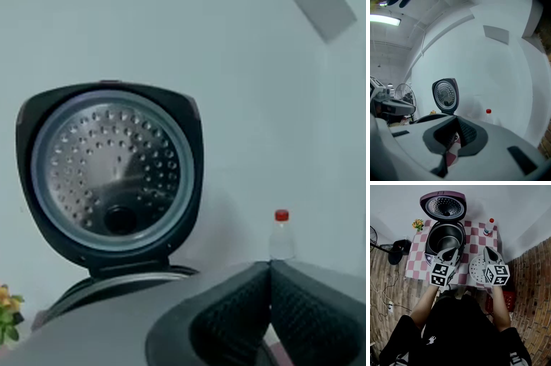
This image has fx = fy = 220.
Q1. Pixel (296, 9) vs the lid at (111, 175), which is nearer the lens?
A1. the lid at (111, 175)

Q2. Pixel (210, 166) further away than pixel (172, 172)?
A2. yes

Q3. Which is farther away in this picture, pixel (283, 73) or pixel (305, 217)?
A3. pixel (305, 217)

